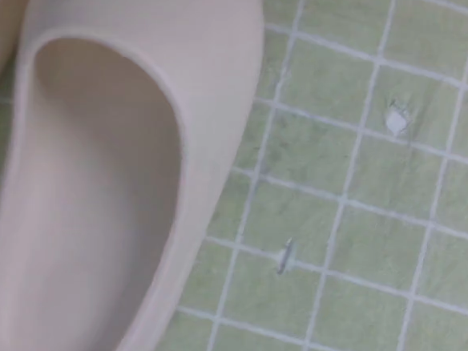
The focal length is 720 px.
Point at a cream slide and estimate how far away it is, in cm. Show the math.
Pixel: (120, 98)
Edges: (8, 156), (219, 195)
Span in pixels = √((219 - 8)² + (195 - 156)²) = 215 px
Real span ≈ 10.1 cm
Depth = focal length · real span / span in pixels = 720 · 10.1 / 215 = 33.8 cm
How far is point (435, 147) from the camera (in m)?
0.40
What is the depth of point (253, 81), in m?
0.37
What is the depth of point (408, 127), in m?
0.40
